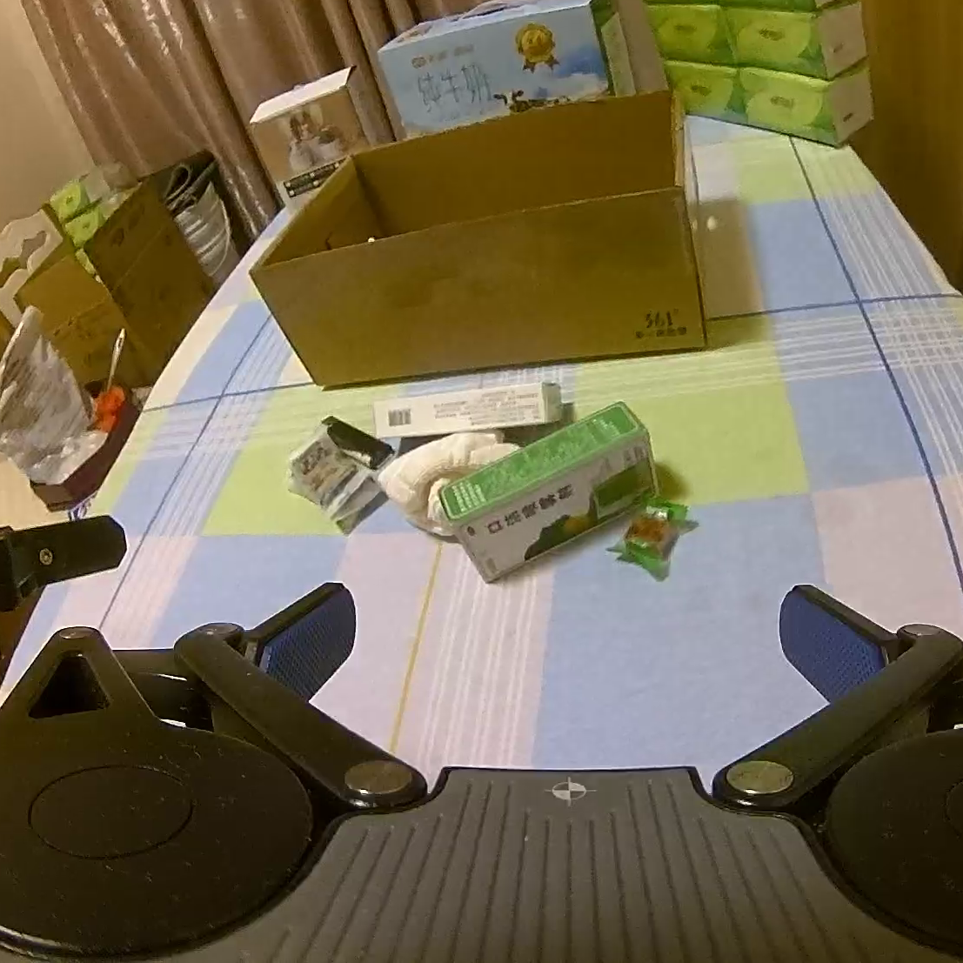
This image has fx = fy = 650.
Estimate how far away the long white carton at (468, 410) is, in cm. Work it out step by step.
True size ≈ 13.3 cm
Opposite edges: (374, 422), (561, 400)
Size in pixels = √((561 − 374)² + (422 − 400)²) = 188 px
Depth = focal length × true size ÷ size in pixels = 650 × 13.3 ÷ 188 = 46.0 cm
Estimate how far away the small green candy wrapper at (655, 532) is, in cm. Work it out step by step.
True size ≈ 4.0 cm
Opposite edges: (636, 566), (673, 502)
Size in pixels = √((673 − 636)² + (566 − 502)²) = 74 px
Depth = focal length × true size ÷ size in pixels = 650 × 4.0 ÷ 74 = 35.1 cm
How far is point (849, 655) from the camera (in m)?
0.095
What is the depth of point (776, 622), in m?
0.308
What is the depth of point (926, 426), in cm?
36.7
